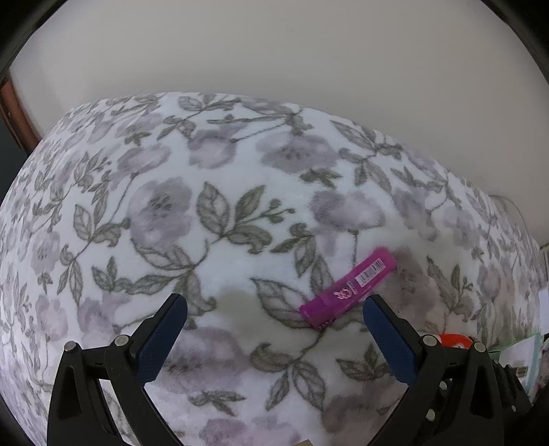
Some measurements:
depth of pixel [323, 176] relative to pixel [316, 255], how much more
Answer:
About 3.3 cm.
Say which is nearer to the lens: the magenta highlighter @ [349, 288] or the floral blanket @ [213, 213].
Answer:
The magenta highlighter.
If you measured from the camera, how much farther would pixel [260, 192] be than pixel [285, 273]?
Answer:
About 2.6 cm.
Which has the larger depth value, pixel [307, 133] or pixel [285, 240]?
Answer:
Pixel [307, 133].
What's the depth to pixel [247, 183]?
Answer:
About 17.1 cm.
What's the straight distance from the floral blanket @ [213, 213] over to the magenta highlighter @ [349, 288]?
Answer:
About 11.3 cm.
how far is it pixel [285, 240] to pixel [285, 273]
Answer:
About 2.4 cm.
